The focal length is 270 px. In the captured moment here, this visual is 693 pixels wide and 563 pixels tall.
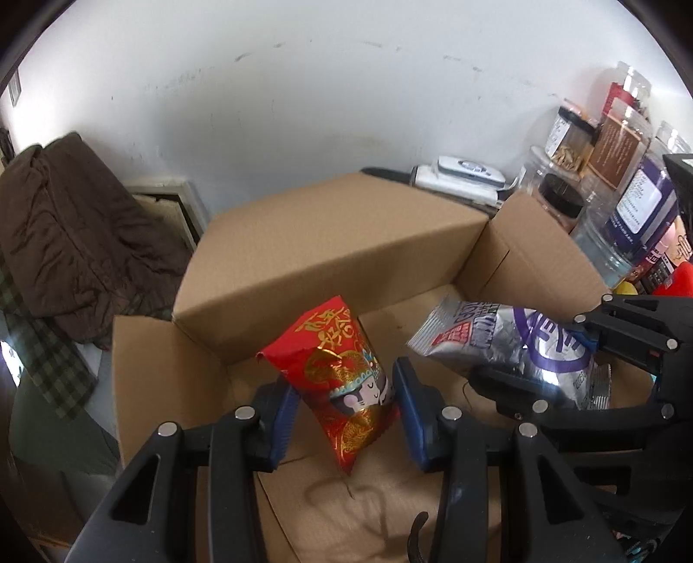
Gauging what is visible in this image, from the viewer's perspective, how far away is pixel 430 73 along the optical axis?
0.243 meters

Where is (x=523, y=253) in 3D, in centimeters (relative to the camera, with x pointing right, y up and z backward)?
(13.0, 2.9, -16.1)

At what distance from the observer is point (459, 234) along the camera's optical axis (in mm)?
181

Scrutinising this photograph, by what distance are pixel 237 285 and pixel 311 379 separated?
0.078m

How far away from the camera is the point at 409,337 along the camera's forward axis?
0.705ft

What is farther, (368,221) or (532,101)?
(532,101)

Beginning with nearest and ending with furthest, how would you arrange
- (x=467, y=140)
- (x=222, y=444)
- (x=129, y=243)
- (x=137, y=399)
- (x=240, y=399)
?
(x=222, y=444) → (x=137, y=399) → (x=240, y=399) → (x=467, y=140) → (x=129, y=243)

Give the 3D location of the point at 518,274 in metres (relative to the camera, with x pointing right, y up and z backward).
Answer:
(0.131, 0.014, -0.171)

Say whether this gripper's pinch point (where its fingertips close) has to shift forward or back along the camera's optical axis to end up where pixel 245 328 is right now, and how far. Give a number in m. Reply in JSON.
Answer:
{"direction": "forward", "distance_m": 0.035}

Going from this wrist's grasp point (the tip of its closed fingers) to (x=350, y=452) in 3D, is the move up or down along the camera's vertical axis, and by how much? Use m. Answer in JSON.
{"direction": "down", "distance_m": 0.033}

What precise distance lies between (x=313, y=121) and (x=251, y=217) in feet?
0.701

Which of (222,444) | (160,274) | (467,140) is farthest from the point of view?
(160,274)

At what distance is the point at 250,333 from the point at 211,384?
45 mm

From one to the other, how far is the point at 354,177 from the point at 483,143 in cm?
19.8

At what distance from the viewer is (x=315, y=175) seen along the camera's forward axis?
17.39 inches

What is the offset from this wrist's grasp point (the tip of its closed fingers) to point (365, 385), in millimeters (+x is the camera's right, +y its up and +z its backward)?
(8, 0, 36)

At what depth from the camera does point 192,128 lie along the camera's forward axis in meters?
0.397

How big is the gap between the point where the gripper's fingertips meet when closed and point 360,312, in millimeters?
92

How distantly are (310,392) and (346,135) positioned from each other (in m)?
0.387

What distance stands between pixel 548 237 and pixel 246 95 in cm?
45.8

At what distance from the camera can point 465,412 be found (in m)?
0.075

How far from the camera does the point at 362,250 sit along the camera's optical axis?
158 mm

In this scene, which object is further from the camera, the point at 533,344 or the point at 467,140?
the point at 467,140

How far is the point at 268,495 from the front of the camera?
0.145 metres

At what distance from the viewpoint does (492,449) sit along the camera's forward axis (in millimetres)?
61

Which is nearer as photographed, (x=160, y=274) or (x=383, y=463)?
(x=383, y=463)

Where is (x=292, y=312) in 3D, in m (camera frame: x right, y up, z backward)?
(-0.035, -0.013, -0.173)
